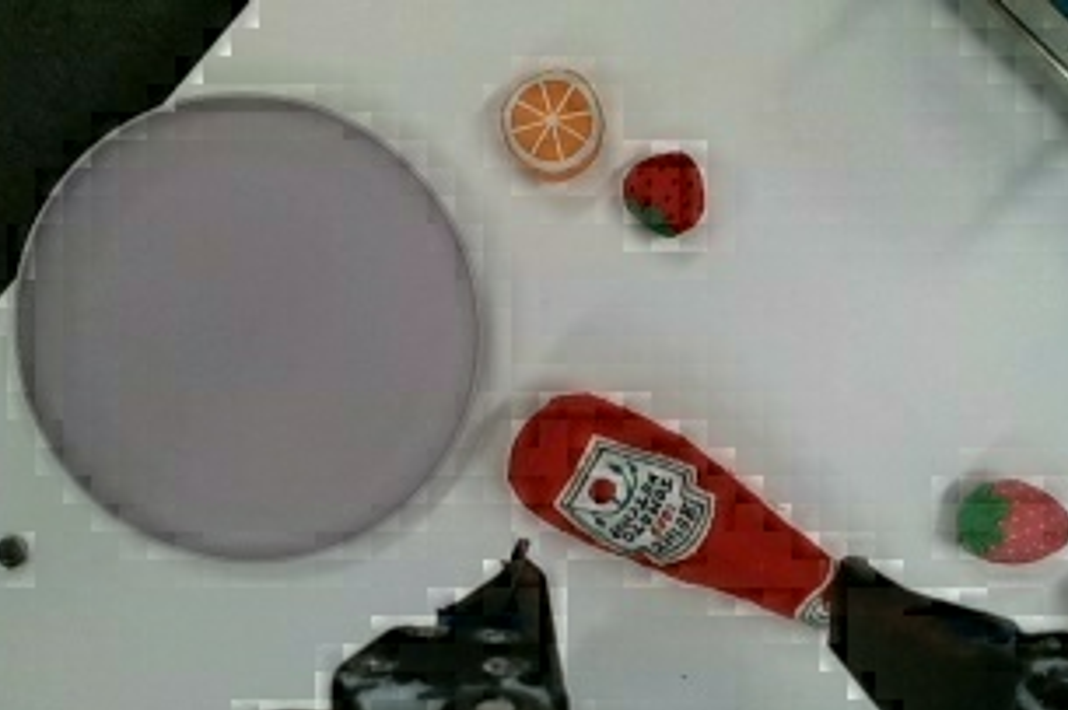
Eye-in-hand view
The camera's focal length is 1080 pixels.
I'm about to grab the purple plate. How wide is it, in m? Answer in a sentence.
I'd put it at 0.233 meters.

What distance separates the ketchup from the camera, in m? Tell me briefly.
About 0.539 meters.

